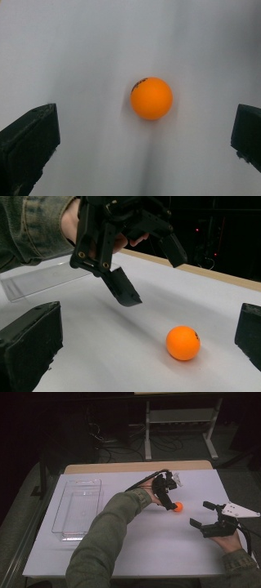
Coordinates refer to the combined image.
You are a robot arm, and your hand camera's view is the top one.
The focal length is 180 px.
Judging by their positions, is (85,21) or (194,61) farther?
(85,21)

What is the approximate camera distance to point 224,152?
0.17 m

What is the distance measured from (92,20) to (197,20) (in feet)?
0.42

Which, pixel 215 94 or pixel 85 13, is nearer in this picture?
pixel 215 94

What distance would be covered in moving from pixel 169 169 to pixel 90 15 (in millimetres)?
208

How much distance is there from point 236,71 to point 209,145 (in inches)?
3.32

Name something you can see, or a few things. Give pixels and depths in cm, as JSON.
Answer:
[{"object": "orange ball", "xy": [151, 98], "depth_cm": 15.3}]

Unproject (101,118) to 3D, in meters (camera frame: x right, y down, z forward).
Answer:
(-0.032, 0.022, 0.193)

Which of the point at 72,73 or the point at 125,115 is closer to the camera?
the point at 125,115

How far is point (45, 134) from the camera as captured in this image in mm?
73

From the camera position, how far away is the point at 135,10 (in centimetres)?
22.4

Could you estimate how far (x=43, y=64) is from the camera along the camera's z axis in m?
0.22

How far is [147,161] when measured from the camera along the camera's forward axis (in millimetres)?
175

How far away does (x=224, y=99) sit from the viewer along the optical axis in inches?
7.15

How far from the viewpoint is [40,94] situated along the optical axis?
0.21m

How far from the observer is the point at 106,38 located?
21.8 cm

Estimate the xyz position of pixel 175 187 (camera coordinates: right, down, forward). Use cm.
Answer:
(4.2, 8.4, 16.6)

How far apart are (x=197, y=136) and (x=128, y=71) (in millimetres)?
101
